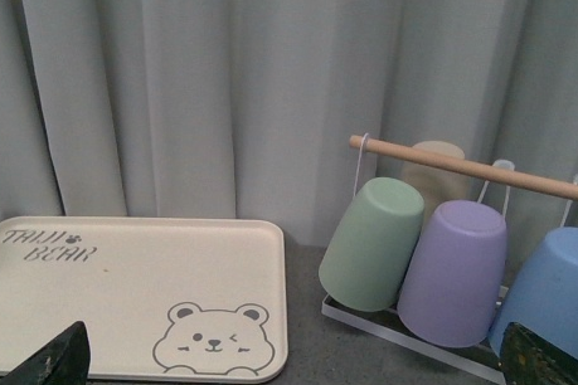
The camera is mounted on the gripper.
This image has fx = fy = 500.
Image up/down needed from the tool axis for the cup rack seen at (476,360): Down.
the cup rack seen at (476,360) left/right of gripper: Right.
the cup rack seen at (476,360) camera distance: 17.8 in.
